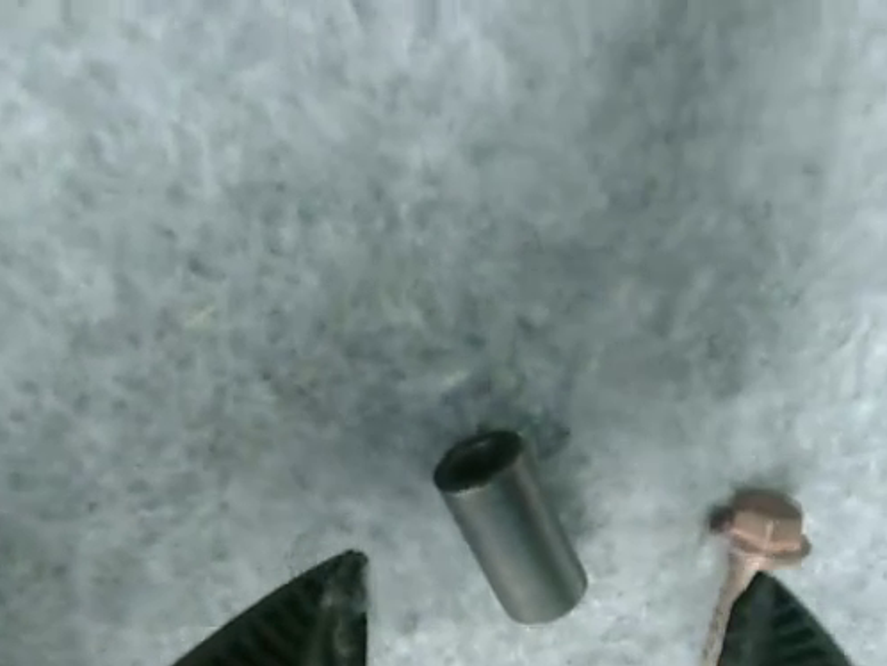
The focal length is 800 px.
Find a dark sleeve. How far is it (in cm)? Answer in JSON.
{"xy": [508, 524], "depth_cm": 14.5}
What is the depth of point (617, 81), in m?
0.141
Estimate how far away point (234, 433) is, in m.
0.134
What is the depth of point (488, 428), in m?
0.152
